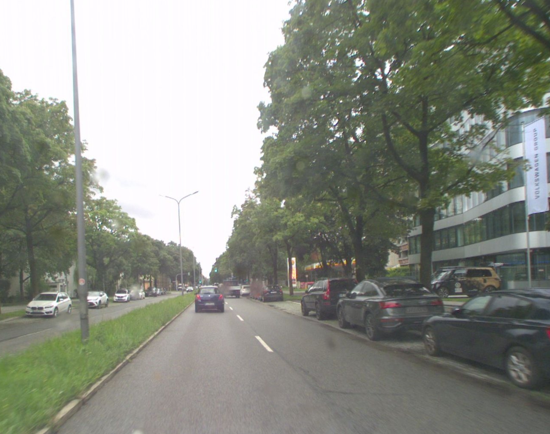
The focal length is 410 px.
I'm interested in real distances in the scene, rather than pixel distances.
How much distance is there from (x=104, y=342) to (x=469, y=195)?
1260 cm

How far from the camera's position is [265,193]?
23971mm

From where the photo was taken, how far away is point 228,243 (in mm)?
60221

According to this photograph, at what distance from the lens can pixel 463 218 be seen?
45652mm

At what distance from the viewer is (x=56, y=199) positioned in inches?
966

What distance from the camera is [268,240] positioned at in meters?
42.0

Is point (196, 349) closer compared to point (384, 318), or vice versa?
point (196, 349)

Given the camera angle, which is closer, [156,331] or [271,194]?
[156,331]

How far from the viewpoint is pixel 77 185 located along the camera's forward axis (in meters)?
8.39

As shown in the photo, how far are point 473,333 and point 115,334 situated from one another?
6.92 m

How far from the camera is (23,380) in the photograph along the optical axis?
164 inches

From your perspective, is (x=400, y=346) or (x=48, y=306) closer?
(x=400, y=346)

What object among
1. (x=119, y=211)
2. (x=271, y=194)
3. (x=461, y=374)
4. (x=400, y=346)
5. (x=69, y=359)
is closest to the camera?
(x=69, y=359)

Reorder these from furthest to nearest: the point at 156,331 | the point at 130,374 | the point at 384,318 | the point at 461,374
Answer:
the point at 156,331 > the point at 384,318 > the point at 461,374 > the point at 130,374

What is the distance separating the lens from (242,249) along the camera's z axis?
199 ft

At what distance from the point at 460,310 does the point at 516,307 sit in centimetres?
111

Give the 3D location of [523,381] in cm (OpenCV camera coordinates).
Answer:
(356, 242, 652)

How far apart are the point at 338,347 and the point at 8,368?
290 inches

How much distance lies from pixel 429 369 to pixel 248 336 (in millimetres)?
5587

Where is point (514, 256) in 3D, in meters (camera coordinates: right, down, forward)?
(20.40, 3.77, 40.43)

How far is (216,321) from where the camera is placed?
1674 centimetres

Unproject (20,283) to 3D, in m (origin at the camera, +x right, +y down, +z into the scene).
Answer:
(-30.93, 7.68, 45.15)

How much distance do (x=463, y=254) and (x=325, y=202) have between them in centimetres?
2673
